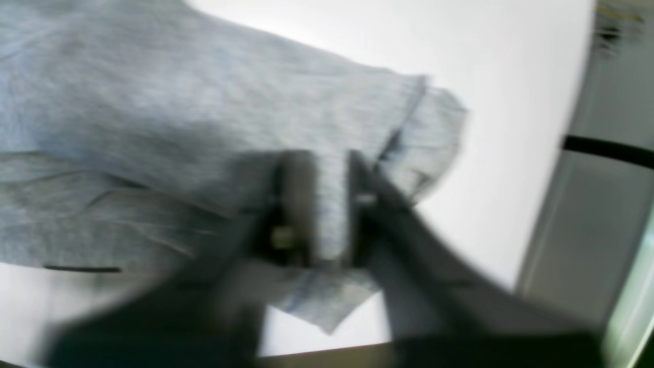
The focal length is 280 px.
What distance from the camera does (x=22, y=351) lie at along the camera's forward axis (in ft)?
0.523

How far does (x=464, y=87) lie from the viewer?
210 mm

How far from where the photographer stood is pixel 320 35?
0.169 metres

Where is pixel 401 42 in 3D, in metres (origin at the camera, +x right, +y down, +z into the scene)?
(0.050, -0.095, 0.186)

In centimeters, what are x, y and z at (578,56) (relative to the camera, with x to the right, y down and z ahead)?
(21.4, -10.9, 23.5)

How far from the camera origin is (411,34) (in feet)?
0.611

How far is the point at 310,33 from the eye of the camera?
0.548 ft

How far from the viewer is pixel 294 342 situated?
0.230m

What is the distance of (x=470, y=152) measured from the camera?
0.230 meters

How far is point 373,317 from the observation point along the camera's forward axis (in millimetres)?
251

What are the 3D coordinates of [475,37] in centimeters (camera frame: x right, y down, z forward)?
(10.7, -10.6, 20.1)

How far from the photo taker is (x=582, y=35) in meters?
0.230

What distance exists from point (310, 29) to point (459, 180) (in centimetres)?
16.7
